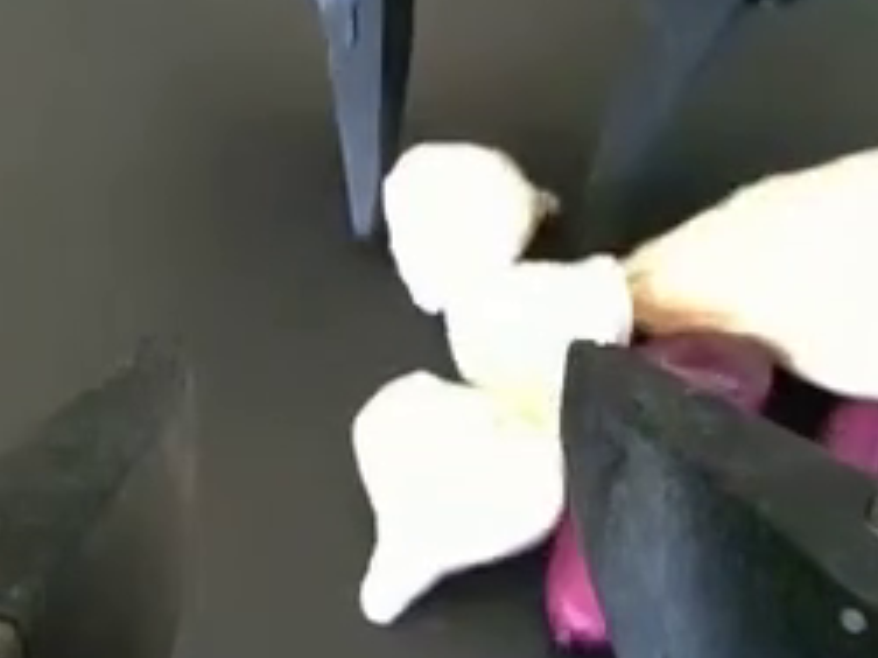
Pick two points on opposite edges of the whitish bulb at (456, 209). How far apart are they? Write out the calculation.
Physical size ≈ 3.0 cm
Edges: (393, 252), (518, 168)
Apparent size = √((518 − 393)² + (252 − 168)²) = 151 px
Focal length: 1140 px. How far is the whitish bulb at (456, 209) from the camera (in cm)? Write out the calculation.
Distance from the camera = focal length × physical size / apparent size = 1140 × 3.0 / 151 = 22.6 cm
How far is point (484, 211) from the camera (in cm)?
21.9
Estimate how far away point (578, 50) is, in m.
0.285
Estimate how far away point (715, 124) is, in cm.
26.1
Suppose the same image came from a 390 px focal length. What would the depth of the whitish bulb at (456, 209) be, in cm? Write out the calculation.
Distance from the camera = focal length × physical size / apparent size = 390 × 3.0 / 151 = 7.7 cm
